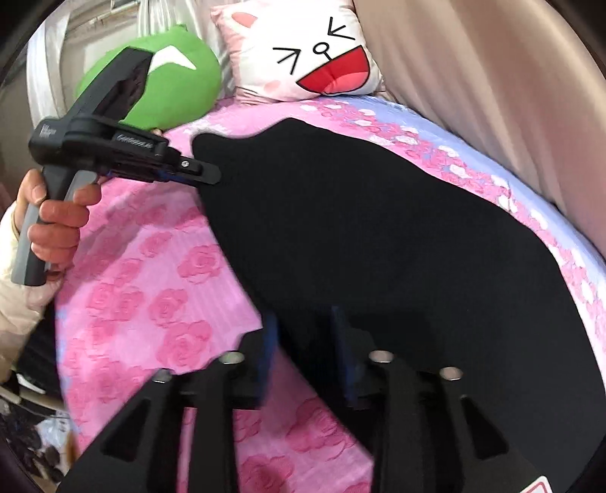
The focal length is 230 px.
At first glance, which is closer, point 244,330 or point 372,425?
point 372,425

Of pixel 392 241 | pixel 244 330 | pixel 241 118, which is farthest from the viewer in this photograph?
pixel 241 118

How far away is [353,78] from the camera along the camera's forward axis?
1.387ft

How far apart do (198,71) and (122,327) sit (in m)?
0.509

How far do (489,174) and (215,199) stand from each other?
0.391 metres

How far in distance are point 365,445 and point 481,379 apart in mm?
77

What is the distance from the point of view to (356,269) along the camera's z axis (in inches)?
5.63

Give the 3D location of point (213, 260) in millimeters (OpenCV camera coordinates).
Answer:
(-67, 4, 165)

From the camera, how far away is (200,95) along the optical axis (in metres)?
0.380

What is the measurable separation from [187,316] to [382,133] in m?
0.371

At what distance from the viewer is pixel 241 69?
0.401 m

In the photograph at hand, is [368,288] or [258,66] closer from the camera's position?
[368,288]

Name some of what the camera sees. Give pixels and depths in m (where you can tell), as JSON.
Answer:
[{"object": "black pants", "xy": [379, 235], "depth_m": 0.157}, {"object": "white cat-face pillow", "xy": [303, 57], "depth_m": 0.374}, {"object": "green cushion", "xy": [178, 87], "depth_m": 0.338}, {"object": "beige curtain", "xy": [492, 94]}, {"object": "bed", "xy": [143, 265], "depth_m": 0.160}]

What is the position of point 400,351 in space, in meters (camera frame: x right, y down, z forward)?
(0.052, 0.052, 0.112)

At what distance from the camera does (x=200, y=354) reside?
0.120m

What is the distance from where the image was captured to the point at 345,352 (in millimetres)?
82

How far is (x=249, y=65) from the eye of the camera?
388mm

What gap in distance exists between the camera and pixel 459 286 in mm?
128
